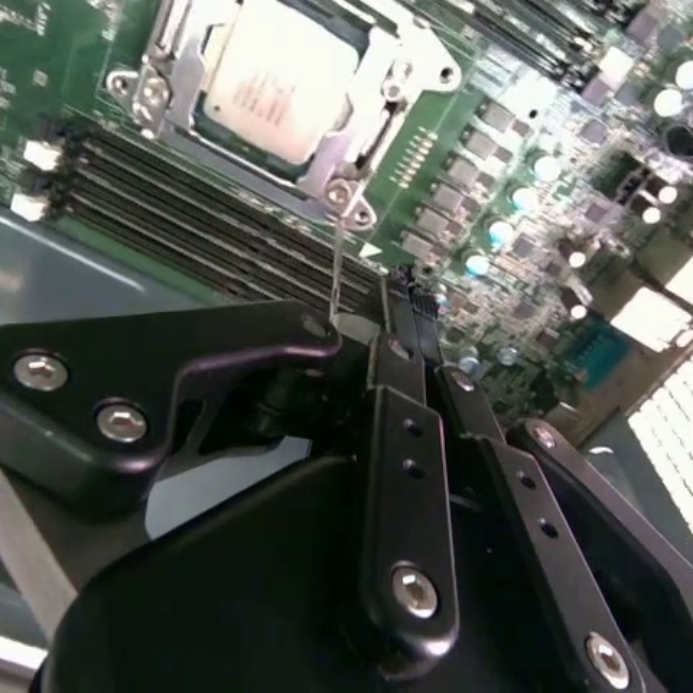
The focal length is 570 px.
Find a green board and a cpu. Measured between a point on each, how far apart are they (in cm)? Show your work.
Green board: pixel (530, 173), depth ≈ 20.1 cm
Cpu: pixel (273, 80), depth ≈ 18.2 cm
Gap in the image plane ≈ 9.2 cm
Depth gap = 20.1 − 18.2 = 1.9 cm
Total distance = √(gap in the image plane² + depth gap²) = √(9.2² + 1.9²) = 9.4 cm
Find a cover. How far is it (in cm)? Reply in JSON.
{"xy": [185, 72], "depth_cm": 18.3}
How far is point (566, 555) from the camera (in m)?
0.080
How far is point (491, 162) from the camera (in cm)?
20.0
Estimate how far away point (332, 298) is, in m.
0.222
